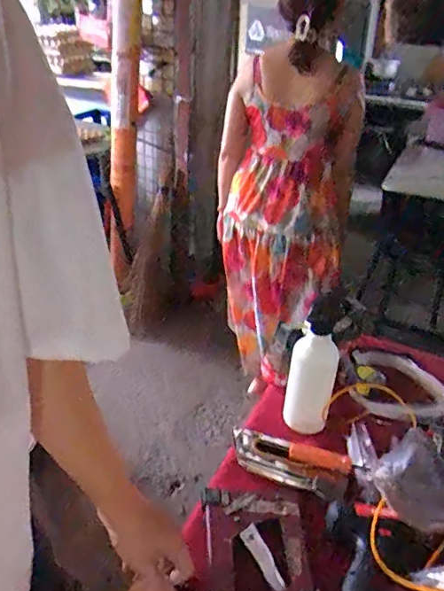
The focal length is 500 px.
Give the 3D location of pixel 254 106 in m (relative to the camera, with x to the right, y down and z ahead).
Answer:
(0.098, -0.562, 1.484)

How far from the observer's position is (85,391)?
52.9 cm

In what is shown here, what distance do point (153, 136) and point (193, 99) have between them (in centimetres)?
26.4

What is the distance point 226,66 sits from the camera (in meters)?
1.911

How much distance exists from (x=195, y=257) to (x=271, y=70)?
0.833 m

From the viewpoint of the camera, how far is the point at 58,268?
0.287 meters

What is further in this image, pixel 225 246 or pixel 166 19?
pixel 166 19

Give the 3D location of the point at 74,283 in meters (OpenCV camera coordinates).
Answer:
(-0.088, -0.007, 0.298)

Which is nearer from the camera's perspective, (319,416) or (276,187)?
(319,416)

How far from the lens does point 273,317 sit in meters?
1.593

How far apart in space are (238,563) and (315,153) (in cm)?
107.4

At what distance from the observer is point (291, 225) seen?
1.502m

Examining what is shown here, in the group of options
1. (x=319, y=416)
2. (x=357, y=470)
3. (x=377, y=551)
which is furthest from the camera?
(x=319, y=416)

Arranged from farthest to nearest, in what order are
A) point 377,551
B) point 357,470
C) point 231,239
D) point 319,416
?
point 231,239 > point 319,416 > point 357,470 > point 377,551

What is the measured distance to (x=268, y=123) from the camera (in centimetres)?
149.0

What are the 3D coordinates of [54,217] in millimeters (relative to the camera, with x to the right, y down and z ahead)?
(-90, -42, 269)

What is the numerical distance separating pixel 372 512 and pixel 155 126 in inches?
74.01

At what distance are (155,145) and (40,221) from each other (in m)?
2.012

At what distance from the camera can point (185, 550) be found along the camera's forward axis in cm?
58.8

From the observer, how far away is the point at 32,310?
0.952ft

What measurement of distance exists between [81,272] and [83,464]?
0.309 m

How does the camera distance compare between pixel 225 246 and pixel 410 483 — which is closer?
pixel 410 483

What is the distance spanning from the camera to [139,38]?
77.38 inches
